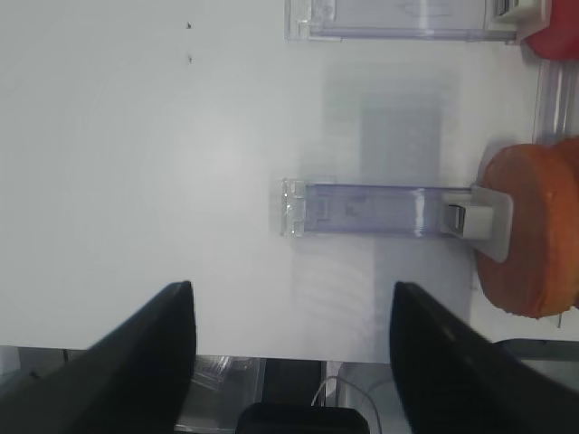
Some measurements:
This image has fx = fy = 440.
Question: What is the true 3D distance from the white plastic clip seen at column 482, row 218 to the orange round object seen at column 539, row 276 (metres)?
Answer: Approximately 0.053 m.

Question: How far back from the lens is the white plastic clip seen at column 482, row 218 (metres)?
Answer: Roughly 0.256 m from the viewpoint.

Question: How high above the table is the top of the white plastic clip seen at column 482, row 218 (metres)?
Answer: It reaches 0.059 m.

